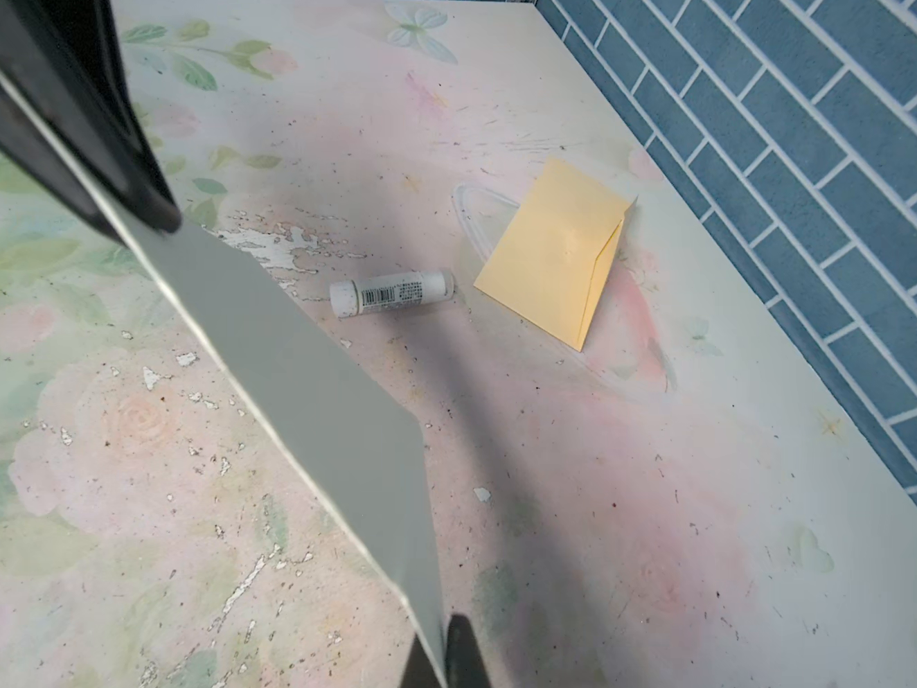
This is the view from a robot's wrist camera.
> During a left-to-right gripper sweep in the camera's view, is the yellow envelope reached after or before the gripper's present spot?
after
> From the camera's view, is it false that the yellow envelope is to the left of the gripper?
yes
